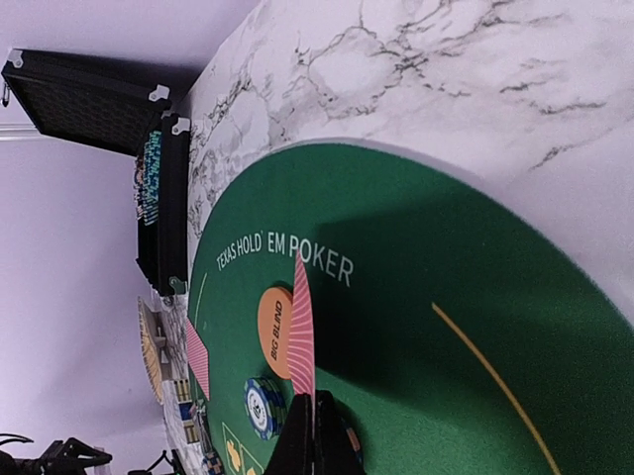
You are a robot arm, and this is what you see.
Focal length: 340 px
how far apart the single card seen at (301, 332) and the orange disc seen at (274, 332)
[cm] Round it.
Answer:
4 cm.
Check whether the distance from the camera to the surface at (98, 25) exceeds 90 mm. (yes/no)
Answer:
Yes.
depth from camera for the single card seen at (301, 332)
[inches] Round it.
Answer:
5 in.
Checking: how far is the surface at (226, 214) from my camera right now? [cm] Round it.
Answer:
25 cm.
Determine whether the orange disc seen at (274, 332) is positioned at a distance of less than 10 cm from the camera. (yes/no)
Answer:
No.
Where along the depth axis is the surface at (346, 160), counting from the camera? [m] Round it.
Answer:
0.13 m.
